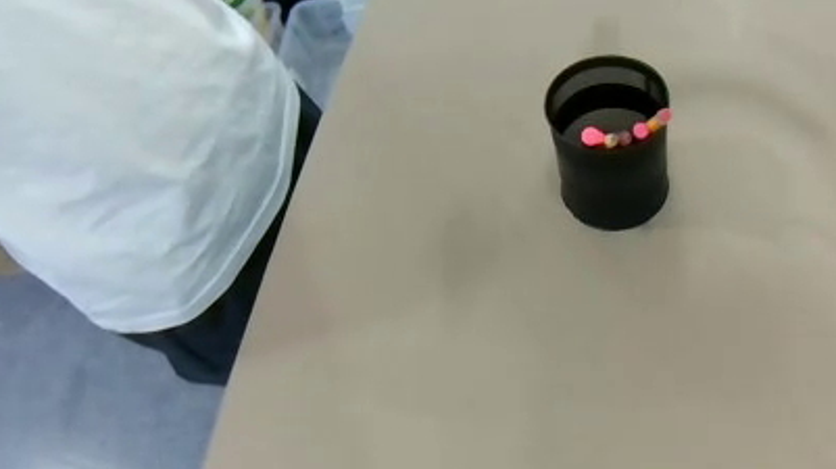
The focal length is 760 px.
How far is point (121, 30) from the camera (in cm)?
56.4
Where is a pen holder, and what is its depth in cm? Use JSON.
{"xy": [613, 188], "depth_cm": 50.4}
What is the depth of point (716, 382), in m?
0.485
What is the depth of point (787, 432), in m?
0.460
